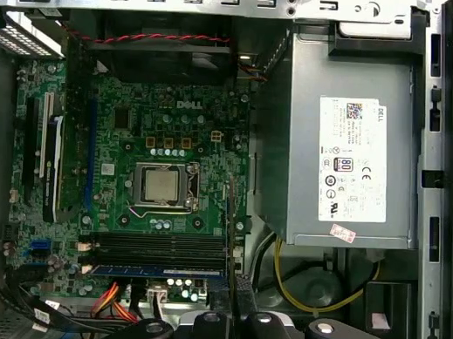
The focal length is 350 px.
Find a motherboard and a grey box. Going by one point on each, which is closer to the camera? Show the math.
Motherboard: pixel (130, 187), depth ~ 35.2 cm
Grey box: pixel (308, 75), depth ~ 22.0 cm
Compare the depths: 22.0 < 35.2
Closer: grey box
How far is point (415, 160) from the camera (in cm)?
21.5
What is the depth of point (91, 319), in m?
0.288
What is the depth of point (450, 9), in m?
0.209
